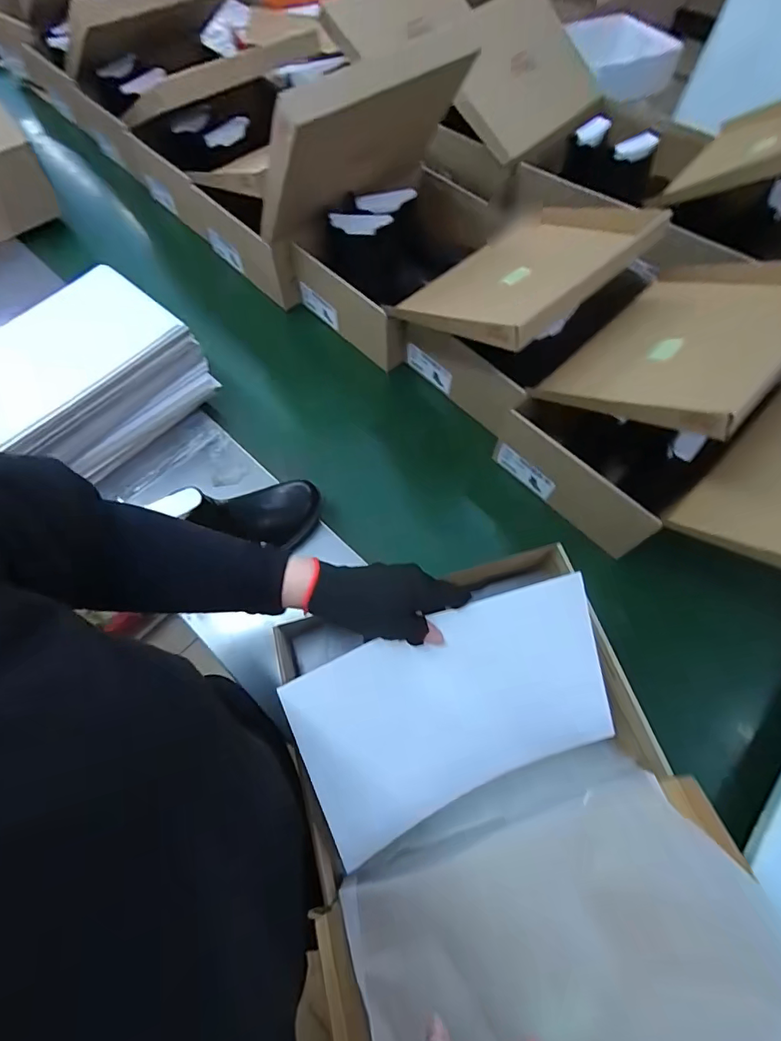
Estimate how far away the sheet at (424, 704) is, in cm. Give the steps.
Endpoints: (309, 781), (594, 638)
Physical size ~ 30.3 cm
Size in pixels = sqrt((594 - 309)**2 + (781 - 638)**2) = 319 px
Focal length ~ 450 px
Depth = focal length * physical size / size in pixels = 450 * 30.3 / 319 = 42.7 cm
